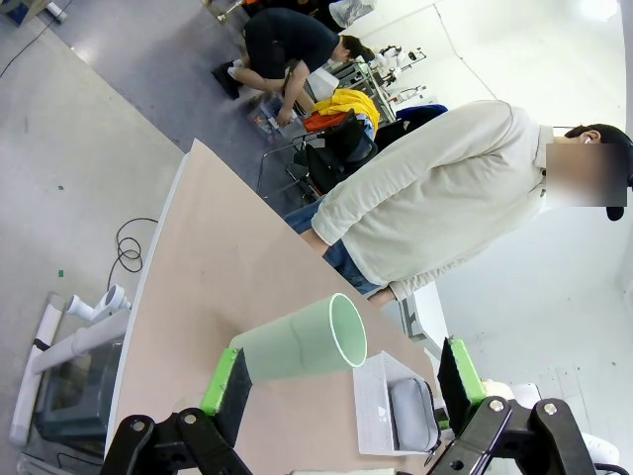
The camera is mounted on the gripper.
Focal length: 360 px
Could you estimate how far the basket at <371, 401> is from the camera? 0.66 m.
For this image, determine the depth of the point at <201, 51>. 2.36 m.
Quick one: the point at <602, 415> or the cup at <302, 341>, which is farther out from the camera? The point at <602, 415>.
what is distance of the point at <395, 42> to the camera 5.56 m.
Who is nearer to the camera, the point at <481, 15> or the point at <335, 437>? The point at <335, 437>.
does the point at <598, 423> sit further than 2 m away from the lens Yes.
